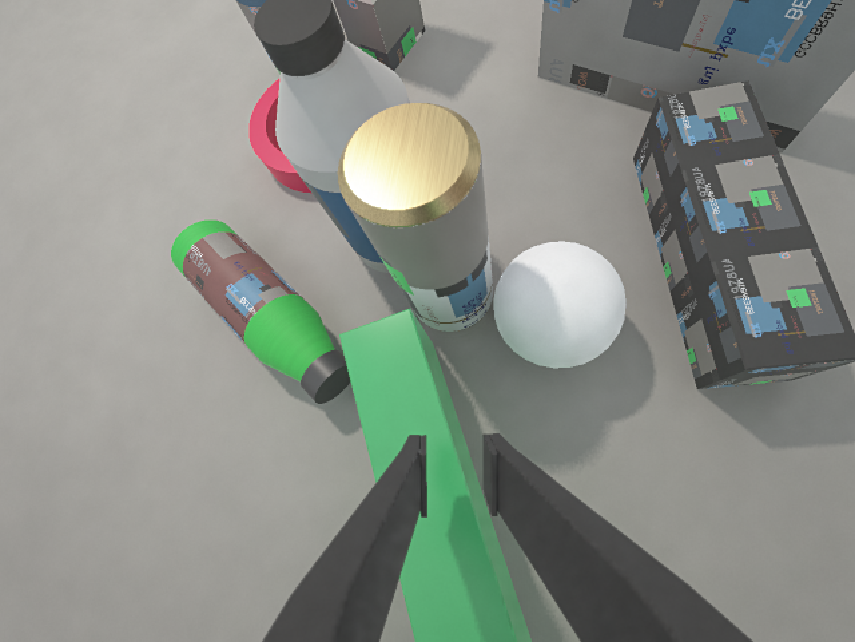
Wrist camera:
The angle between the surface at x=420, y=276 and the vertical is 0°.
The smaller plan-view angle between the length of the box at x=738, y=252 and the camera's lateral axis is 86°.
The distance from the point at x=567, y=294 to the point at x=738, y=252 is 3.3 inches.
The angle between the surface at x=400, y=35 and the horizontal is 90°.
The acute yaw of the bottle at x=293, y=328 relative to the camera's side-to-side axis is 44°.
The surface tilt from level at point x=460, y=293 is 90°.
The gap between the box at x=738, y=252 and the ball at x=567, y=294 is 1.4 inches.
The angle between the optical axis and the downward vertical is 21°.
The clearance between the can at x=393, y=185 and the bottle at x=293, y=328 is 1.9 inches.
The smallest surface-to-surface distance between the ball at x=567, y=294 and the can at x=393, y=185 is 0.2 inches.
